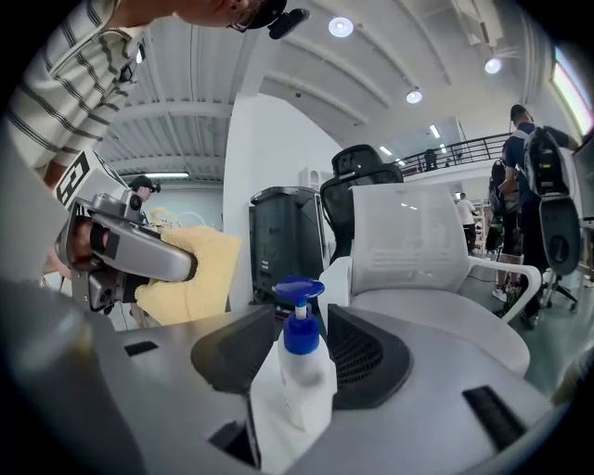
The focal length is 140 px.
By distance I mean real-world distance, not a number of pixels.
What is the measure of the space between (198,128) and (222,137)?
0.475m

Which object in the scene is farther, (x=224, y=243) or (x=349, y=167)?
(x=349, y=167)

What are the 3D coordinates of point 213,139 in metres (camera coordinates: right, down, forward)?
(-1.583, -1.834, 2.096)

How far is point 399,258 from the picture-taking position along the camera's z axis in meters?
0.450

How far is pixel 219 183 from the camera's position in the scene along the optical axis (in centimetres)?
377.6

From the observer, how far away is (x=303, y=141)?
245.6 cm

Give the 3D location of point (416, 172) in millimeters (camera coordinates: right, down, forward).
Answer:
(4002, -2205, 3681)

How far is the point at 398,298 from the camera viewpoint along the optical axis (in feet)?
1.310

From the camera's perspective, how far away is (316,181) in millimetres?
2376

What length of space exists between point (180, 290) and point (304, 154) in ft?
9.504

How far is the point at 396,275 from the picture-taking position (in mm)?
451

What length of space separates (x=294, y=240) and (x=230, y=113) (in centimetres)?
197.4

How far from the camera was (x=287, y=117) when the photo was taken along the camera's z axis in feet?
7.429

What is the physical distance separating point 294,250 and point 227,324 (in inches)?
36.64

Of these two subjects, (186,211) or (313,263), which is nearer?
(313,263)

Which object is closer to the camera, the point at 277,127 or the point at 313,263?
the point at 313,263

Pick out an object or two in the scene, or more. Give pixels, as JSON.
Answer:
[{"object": "soap dispenser", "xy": [302, 372]}]

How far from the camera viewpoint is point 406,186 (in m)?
0.501
